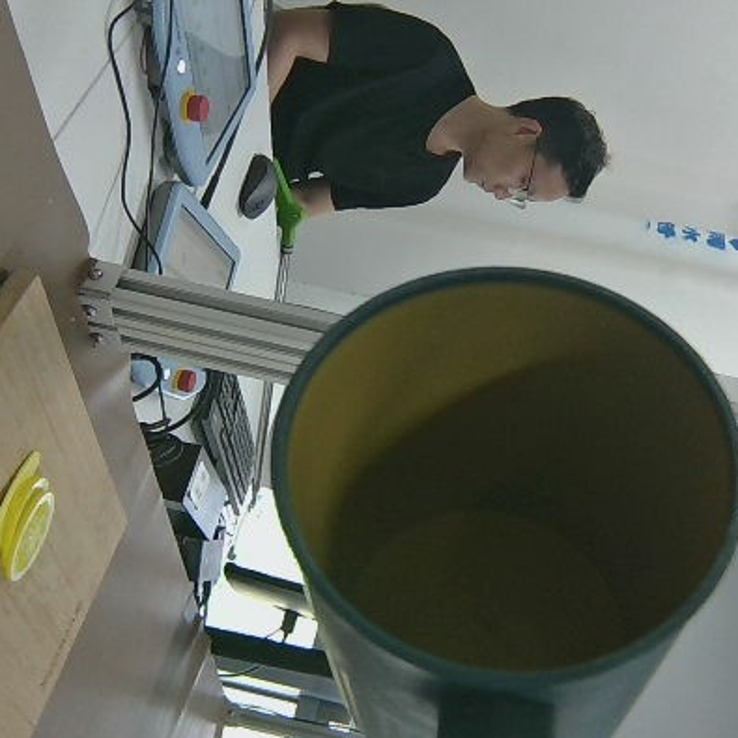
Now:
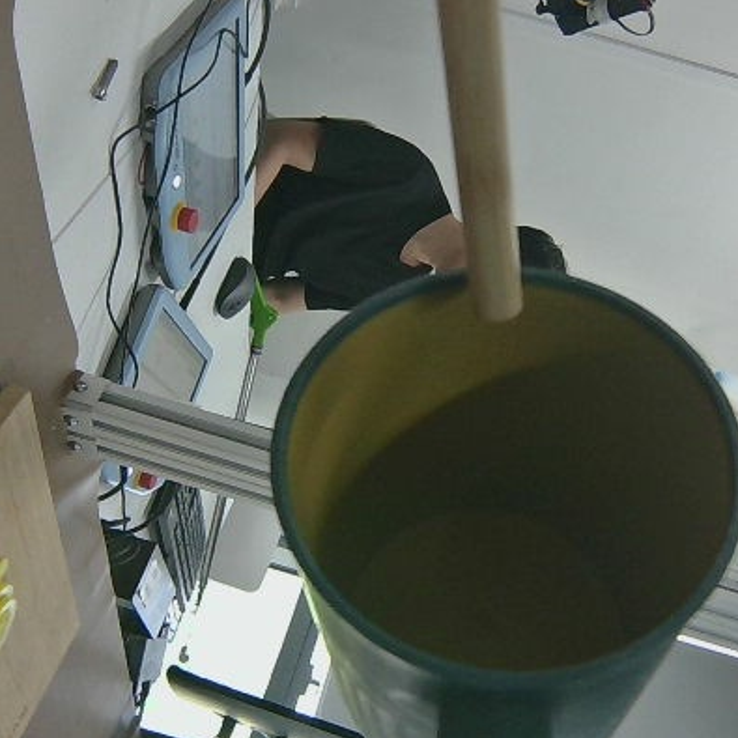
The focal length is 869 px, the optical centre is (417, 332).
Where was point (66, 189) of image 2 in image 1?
[63, 76]
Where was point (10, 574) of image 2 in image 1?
[43, 467]
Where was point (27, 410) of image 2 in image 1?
[38, 296]
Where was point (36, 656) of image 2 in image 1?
[84, 552]
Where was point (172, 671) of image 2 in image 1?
[229, 568]
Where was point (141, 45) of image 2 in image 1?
out of view
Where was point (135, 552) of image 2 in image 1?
[179, 453]
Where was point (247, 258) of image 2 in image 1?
[267, 156]
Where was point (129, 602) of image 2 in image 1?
[180, 504]
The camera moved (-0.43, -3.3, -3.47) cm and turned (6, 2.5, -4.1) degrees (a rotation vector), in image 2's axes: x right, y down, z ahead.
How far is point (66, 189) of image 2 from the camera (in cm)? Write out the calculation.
Match in image 1: (63, 76)
Lens distortion: small
With the camera's turn undone = (63, 76) rotated by (-6, -2.5, 4.1) degrees = (44, 143)
Shift in y = 143 - 189 = -46 px
Pixels from centre = 143 - 332 = -189 px
Depth = (focal length * move down - pixels from centre * move ahead) / shift = (869 * (-3.3) - (-189) * (-3.47)) / (-46) = (-2867.7 - 655.83) / (-46) = -3523.53 / (-46) = 76.6 cm
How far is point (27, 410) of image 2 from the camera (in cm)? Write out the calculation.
Match in image 1: (38, 296)
Lens distortion: small
With the camera's turn undone = (38, 296) rotated by (-6, -2.5, 4.1) degrees = (-7, 358)
Shift in y = 358 - 410 = -52 px
Pixels from centre = 358 - 332 = 26 px
Depth = (focal length * move down - pixels from centre * move ahead) / shift = (869 * (-3.3) - 26 * (-3.47)) / (-52) = (-2867.7 - (-90.22)) / (-52) = -2777.48 / (-52) = 53.4 cm
